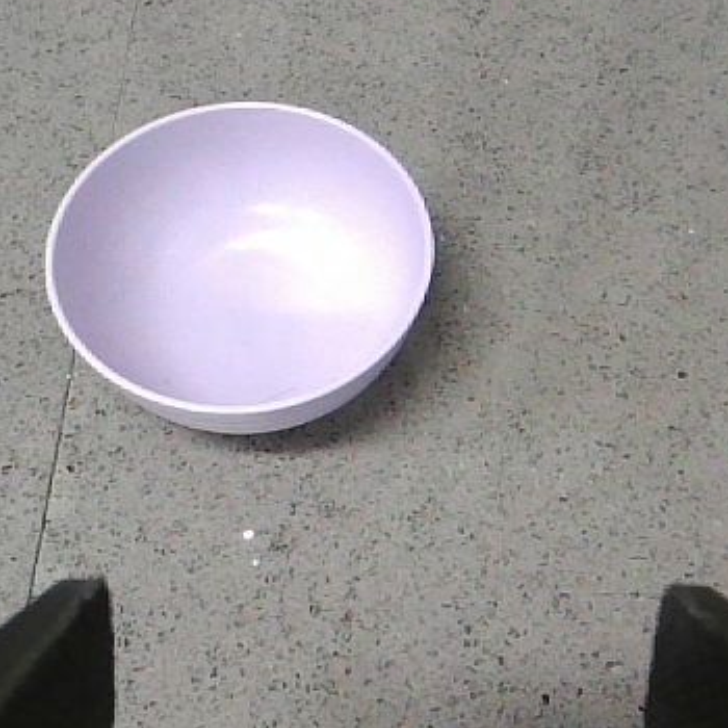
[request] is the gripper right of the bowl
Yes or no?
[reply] yes
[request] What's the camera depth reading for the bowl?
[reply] about 406 millimeters
